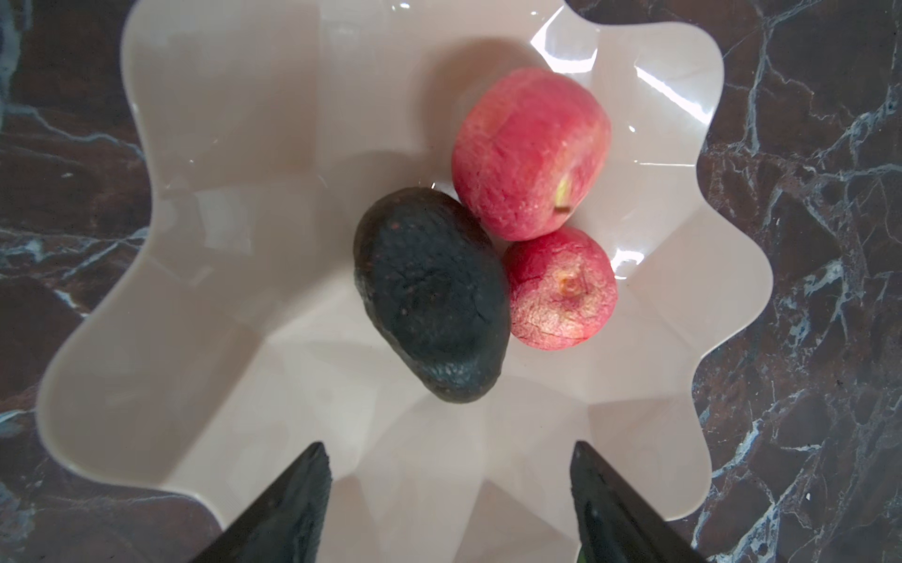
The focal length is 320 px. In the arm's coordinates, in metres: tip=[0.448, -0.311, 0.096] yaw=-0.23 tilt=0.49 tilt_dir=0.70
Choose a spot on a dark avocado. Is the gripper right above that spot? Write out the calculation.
Dark avocado: pixel (430, 280)
Where the gripper would land: (407, 372)
Error right in the image ≈ 0.000 m
Error up in the image ≈ 0.049 m
Image right, in the arm's axes = (cos(yaw), sin(yaw)) = (cos(-0.23), sin(-0.23)) = (0.974, -0.228)
Image up, in the arm's axes = (-sin(yaw), cos(yaw)) = (0.228, 0.974)
Move = error right * image right + error up * image up = 0.000 * (0.974, -0.228) + 0.049 * (0.228, 0.974) = (0.011, 0.048) m
New position = tip + move = (0.448, -0.311) + (0.011, 0.048) = (0.459, -0.263) m
Distance to move = sqrt(0.011^2 + 0.048^2) = 0.049 m
Lined up (within 0.02 m)? 0.049 >= 0.02, so no
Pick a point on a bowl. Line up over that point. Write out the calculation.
Bowl: pixel (302, 104)
Where the gripper would land: (407, 372)
Error right in the image ≈ -0.041 m
Error up in the image ≈ 0.105 m
Image right, in the arm's axes = (cos(yaw), sin(yaw)) = (cos(-0.23), sin(-0.23)) = (0.974, -0.228)
Image up, in the arm's axes = (-sin(yaw), cos(yaw)) = (0.228, 0.974)
Move = error right * image right + error up * image up = -0.041 * (0.974, -0.228) + 0.105 * (0.228, 0.974) = (-0.016, 0.112) m
New position = tip + move = (0.448, -0.311) + (-0.016, 0.112) = (0.432, -0.199) m
Distance to move = sqrt((-0.016)^2 + 0.112^2) = 0.113 m
Lined up before moving (within 0.02 m)? 0.113 >= 0.02, so no
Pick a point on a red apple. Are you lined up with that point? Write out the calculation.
Red apple: pixel (533, 137)
Where the gripper would land: (407, 372)
Error right in the image ≈ 0.032 m
Error up in the image ≈ 0.094 m
Image right, in the arm's axes = (cos(yaw), sin(yaw)) = (cos(-0.23), sin(-0.23)) = (0.974, -0.228)
Image up, in the arm's axes = (-sin(yaw), cos(yaw)) = (0.228, 0.974)
Move = error right * image right + error up * image up = 0.032 * (0.974, -0.228) + 0.094 * (0.228, 0.974) = (0.053, 0.084) m
New position = tip + move = (0.448, -0.311) + (0.053, 0.084) = (0.501, -0.227) m
Distance to move = sqrt(0.053^2 + 0.084^2) = 0.099 m
Lined up (within 0.02 m)? 0.099 >= 0.02, so no
